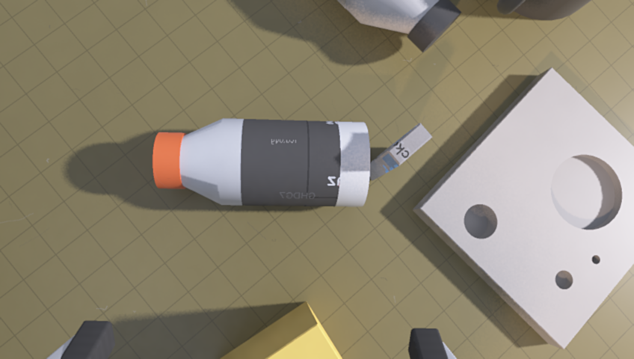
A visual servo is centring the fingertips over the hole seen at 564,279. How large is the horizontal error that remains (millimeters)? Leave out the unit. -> 171
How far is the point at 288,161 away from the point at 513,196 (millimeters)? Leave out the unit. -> 137
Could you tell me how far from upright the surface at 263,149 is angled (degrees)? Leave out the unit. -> 83
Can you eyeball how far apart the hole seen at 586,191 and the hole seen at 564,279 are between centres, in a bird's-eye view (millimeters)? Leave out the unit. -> 54
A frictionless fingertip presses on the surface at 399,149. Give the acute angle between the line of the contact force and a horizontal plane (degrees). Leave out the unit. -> 90
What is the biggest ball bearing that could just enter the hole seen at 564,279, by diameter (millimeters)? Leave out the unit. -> 11
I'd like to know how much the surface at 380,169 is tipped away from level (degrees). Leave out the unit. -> 90
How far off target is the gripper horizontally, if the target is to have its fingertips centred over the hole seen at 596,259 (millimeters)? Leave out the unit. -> 191
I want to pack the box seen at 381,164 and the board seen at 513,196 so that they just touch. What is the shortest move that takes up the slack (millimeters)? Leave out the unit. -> 28
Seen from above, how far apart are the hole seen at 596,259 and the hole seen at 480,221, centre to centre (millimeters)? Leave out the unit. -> 73
